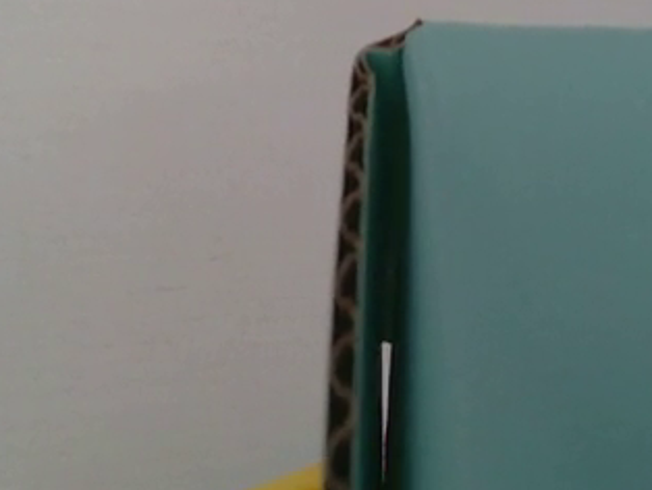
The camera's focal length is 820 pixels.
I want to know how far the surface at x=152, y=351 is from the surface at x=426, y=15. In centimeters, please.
Around 10.5 centimeters, point to point.
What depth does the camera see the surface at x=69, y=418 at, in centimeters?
About 16.1 centimeters from the camera.
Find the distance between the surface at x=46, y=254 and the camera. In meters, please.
That's 0.169 meters.
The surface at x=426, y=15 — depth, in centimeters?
Roughly 20.2 centimeters.
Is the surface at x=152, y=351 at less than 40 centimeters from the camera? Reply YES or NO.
YES
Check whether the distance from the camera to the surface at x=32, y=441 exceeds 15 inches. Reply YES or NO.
NO
